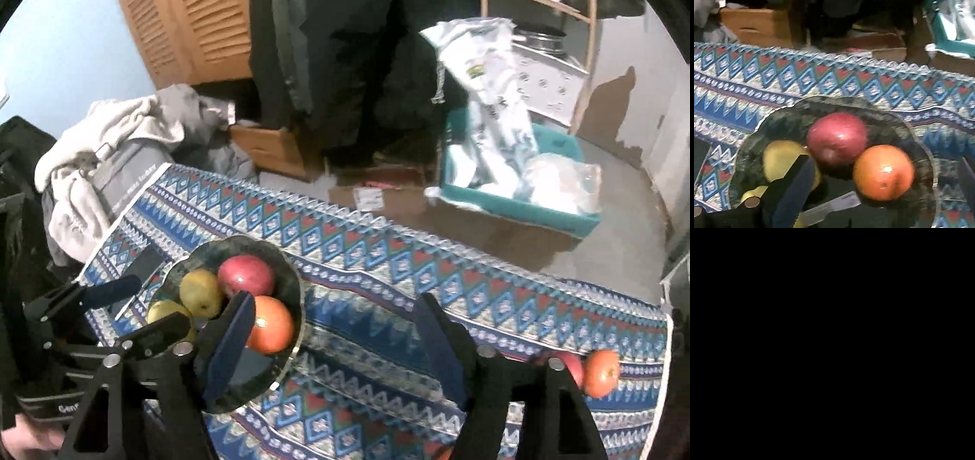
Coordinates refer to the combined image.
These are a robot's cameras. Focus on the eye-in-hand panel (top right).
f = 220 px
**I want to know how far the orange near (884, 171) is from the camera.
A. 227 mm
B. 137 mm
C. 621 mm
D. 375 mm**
A. 227 mm

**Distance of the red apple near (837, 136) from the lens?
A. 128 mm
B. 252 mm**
B. 252 mm

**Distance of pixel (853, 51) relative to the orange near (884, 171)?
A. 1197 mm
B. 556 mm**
B. 556 mm

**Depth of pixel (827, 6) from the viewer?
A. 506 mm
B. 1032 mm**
A. 506 mm

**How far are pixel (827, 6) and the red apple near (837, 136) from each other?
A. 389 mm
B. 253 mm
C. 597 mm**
A. 389 mm

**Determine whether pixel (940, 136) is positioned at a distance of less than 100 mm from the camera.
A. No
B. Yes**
A. No

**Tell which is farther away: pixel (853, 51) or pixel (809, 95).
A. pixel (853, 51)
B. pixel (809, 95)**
A. pixel (853, 51)

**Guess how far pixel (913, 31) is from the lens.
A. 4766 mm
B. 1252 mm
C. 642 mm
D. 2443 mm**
C. 642 mm

